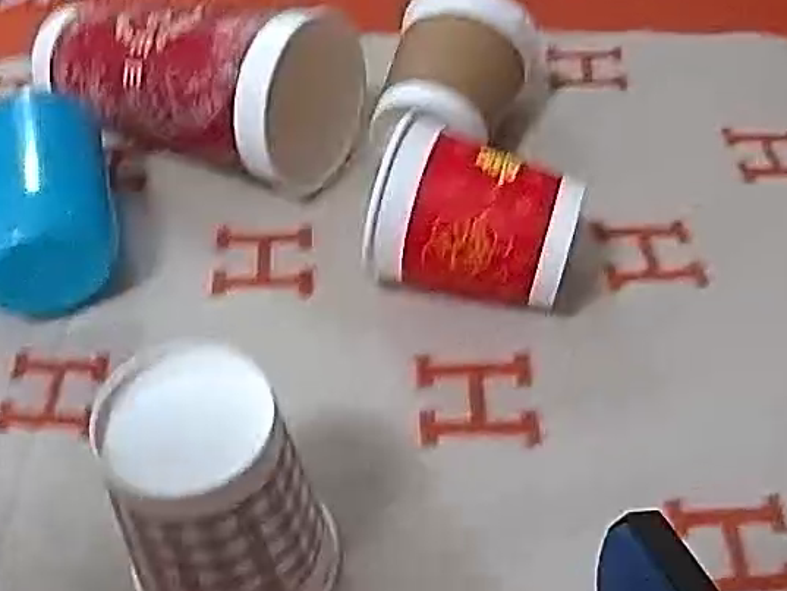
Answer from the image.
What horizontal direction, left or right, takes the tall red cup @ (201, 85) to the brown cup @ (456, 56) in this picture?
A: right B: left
A

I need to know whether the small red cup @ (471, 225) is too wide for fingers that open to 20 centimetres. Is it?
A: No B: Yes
A

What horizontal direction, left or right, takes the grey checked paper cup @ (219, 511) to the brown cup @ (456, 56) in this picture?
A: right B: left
A

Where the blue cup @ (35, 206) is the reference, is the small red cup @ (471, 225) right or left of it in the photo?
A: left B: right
B

